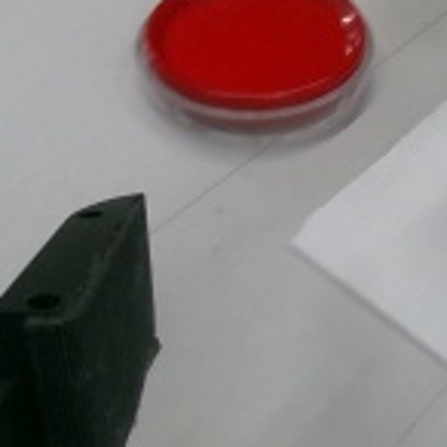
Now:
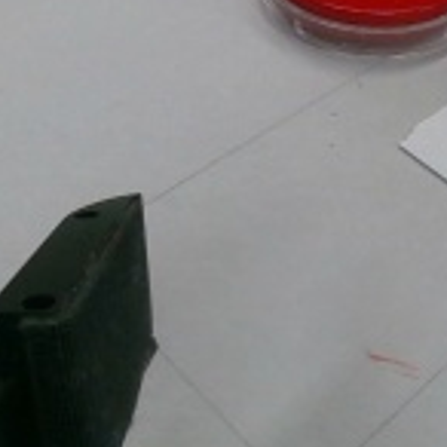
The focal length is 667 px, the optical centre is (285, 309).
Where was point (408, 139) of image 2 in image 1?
[299, 235]
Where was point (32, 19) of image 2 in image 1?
out of view
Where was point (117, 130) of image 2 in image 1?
out of view
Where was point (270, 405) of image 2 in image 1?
out of view
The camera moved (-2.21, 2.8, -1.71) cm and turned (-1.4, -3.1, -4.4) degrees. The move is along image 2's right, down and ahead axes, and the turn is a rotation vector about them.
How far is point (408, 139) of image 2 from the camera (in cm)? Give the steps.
In image 1: (299, 235)
Lens distortion: small
Without the rotation = (299, 235) rotated by (1.4, 3.1, 4.4) degrees = (342, 221)
Disparity in y = 221 - 139 = 82 px
Pixels from centre = 221 - 309 = -88 px
Depth = (focal length * move down - pixels from centre * move ahead) / disparity = (667 * 2.8 - (-88) * (-1.71)) / 82 = (1867.6 - 150.48) / 82 = 1717.12 / 82 = 20.9 cm
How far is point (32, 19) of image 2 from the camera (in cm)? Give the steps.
In image 1: out of view, so can't triangulate
Depth: about 23.8 cm
